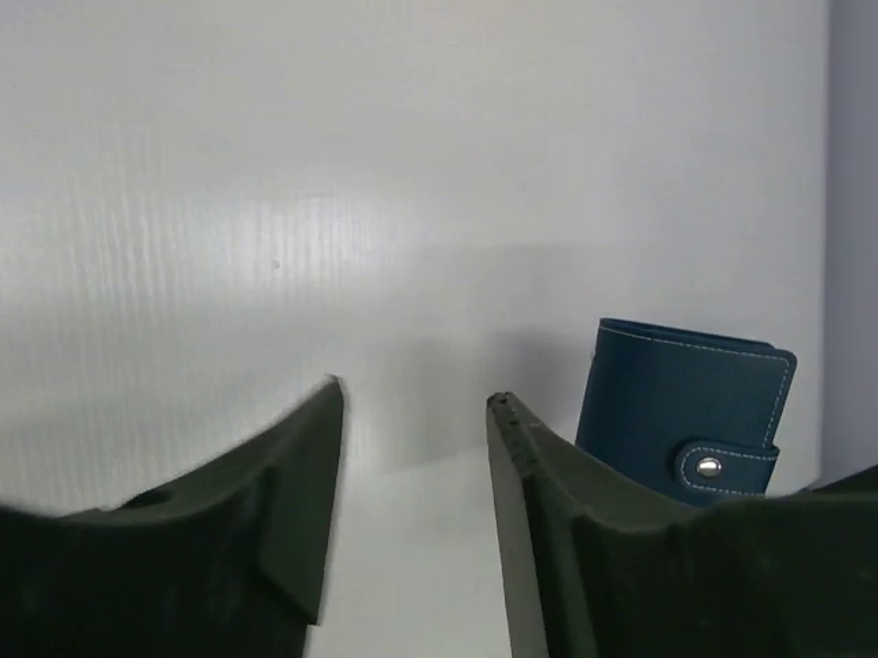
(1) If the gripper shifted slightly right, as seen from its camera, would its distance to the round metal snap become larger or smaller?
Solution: smaller
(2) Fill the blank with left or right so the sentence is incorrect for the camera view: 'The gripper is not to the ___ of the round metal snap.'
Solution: left
